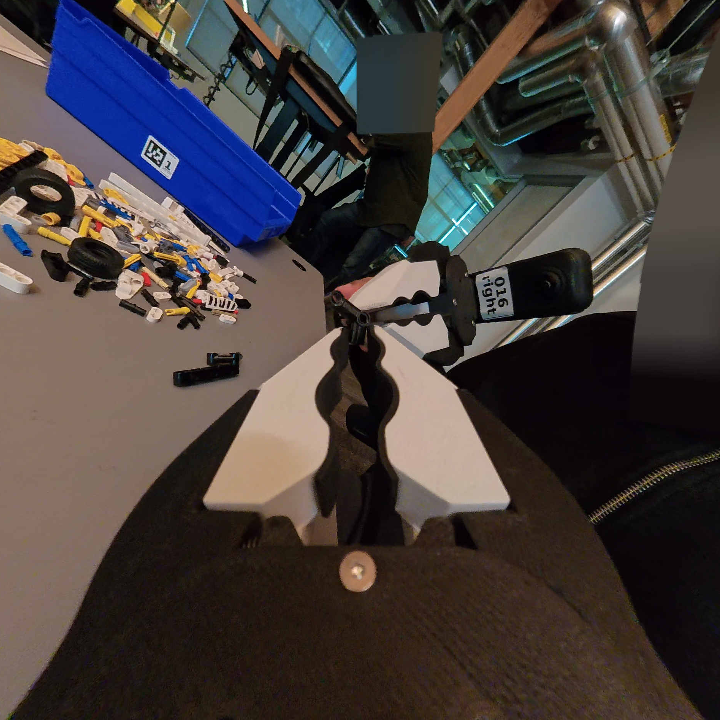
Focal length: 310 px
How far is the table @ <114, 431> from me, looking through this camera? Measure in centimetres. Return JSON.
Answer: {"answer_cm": 15.6}
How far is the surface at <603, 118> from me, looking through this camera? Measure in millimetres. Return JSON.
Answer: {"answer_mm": 2204}
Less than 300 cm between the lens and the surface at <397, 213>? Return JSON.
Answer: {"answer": true}
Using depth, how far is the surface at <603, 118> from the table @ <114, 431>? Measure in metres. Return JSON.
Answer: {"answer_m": 3.294}
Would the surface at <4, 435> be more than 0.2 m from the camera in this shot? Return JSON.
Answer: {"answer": false}
